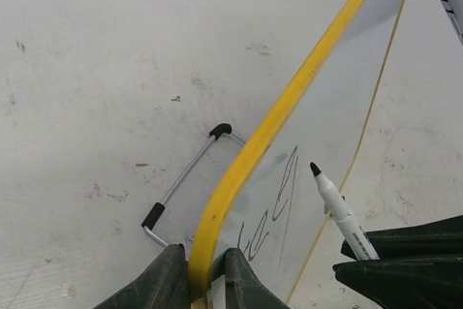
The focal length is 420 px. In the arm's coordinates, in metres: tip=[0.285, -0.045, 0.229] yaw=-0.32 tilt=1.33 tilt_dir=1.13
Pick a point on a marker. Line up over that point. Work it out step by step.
Marker: pixel (346, 221)
Spot straight below the gripper: (205, 255)
Error right in the image ≈ 0.082 m
Error up in the image ≈ 0.033 m
Image right, in the arm's axes = (cos(yaw), sin(yaw)) = (cos(-0.32), sin(-0.32)) = (0.949, -0.315)
Image up, in the arm's axes = (-sin(yaw), cos(yaw)) = (0.315, 0.949)
Move = error right · image right + error up · image up = 0.082 · (0.949, -0.315) + 0.033 · (0.315, 0.949) = (0.088, 0.005) m
Target = tip + move = (0.285, -0.045) + (0.088, 0.005) = (0.373, -0.040) m
Length of the move = √(0.088² + 0.005²) = 0.088 m
Already lined up (within 0.02 m)? 0.088 ≥ 0.02, so no
